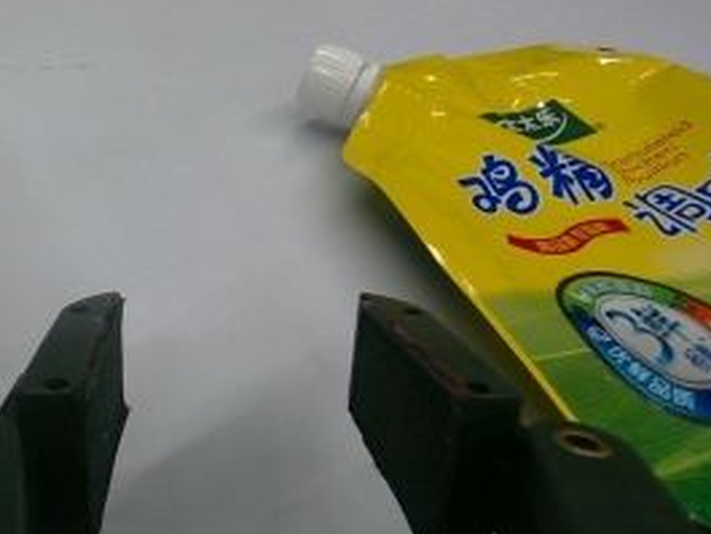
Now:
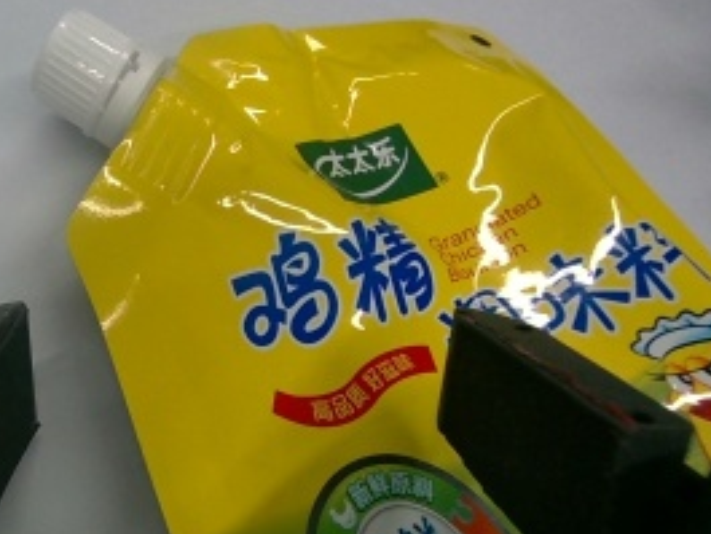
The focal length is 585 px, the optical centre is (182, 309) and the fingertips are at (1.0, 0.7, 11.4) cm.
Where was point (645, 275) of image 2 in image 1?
out of view
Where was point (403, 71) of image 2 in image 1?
[546, 71]
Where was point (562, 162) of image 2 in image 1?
[703, 97]
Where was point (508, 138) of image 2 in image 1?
[649, 93]
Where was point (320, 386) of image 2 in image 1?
[539, 234]
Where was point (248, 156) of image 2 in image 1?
[449, 116]
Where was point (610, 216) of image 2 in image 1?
out of view
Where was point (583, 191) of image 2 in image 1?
out of view
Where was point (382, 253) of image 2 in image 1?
[564, 163]
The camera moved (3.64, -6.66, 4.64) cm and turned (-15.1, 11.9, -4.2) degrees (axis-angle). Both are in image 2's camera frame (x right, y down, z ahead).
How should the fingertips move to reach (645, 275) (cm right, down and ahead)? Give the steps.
Match in image 1: out of view, so can't triangulate
Depth ≈ 12.3 cm
Right of the camera = (x − centre x) × depth / focal length = (645 − 182) × 12.3 / 585 = 9.7 cm
Down from the camera = (y − centre y) × depth / focal length = (275 − 309) × 12.3 / 585 = -0.7 cm
From the fingertips = (right, down, depth) − fingertips = (9.7, -0.7, 12.3) − (1.0, 0.7, 11.4) = (8.7, -1.4, 0.9) cm
Would the fingertips close on that exact spot? no
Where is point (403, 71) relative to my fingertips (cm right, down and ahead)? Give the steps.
Match in image 1: (546, 71)
Lens distortion: small
With the camera's turn undone = (546, 71) rotated by (15.1, -11.9, 4.2) degrees = (454, -69)
Shift in y = -69 − 71 = -140 px
Pixels from centre = -69 − 309 = -378 px
Depth = (focal length × move down − pixels from centre × move ahead) / shift = (585 × (-6.66) − (-378) × 4.64) / (-140) = (-3896.1 − (-1753.92)) / (-140) = -2142.18 / (-140) = 15.3 cm
Right of the camera = (x − centre x) × depth / focal length = (403 − 182) × 15.3 / 585 = 5.8 cm
Down from the camera = (y − centre y) × depth / focal length = (71 − 309) × 15.3 / 585 = -6.2 cm
From the fingertips = (right, down, depth) − fingertips = (5.8, -6.2, 15.3) − (1.0, 0.7, 11.4) = (4.8, -6.9, 3.9) cm
Would the fingertips close on that exact spot? no
